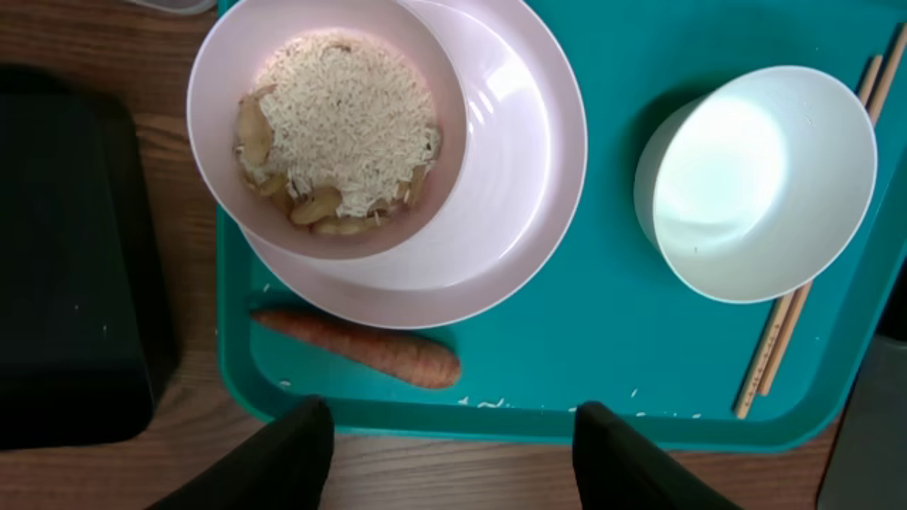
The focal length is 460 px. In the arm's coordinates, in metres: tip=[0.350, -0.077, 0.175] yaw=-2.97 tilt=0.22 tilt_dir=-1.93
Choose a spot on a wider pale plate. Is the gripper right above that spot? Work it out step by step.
Wider pale plate: at (432, 282)
Spot straight below the gripper: (417, 235)
Offset right in the picture ≈ 0.008 m
Offset up in the picture ≈ -0.028 m
Picture right, in the arm's axes = (cos(yaw), sin(yaw)) = (cos(-2.97), sin(-2.97)) = (-0.985, -0.171)
Picture up, in the arm's axes = (-sin(yaw), cos(yaw)) = (0.171, -0.985)
Move = offset right × picture right + offset up × picture up = 0.008 × (-0.985, -0.171) + (-0.028) × (0.171, -0.985) = (-0.013, 0.026) m
Target = tip + move = (0.350, -0.077) + (-0.013, 0.026) = (0.337, -0.051) m
Distance to move = √((-0.013)² + 0.026²) = 0.029 m
Lined up (within 0.02 m)? 0.029 ≥ 0.02, so no
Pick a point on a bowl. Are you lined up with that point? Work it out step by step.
Bowl: at (260, 26)
Spot straight below the gripper: (417, 235)
Offset right in the picture ≈ -0.071 m
Offset up in the picture ≈ 0.102 m
Picture right, in the arm's axes = (cos(yaw), sin(yaw)) = (cos(-2.97), sin(-2.97)) = (-0.985, -0.171)
Picture up, in the arm's axes = (-sin(yaw), cos(yaw)) = (0.171, -0.985)
Move = offset right × picture right + offset up × picture up = -0.071 × (-0.985, -0.171) + 0.102 × (0.171, -0.985) = (0.087, -0.088) m
Target = tip + move = (0.350, -0.077) + (0.087, -0.088) = (0.437, -0.165) m
Distance to move = √(0.087² + (-0.088)²) = 0.124 m
Lined up (within 0.02 m)? 0.124 ≥ 0.02, so no
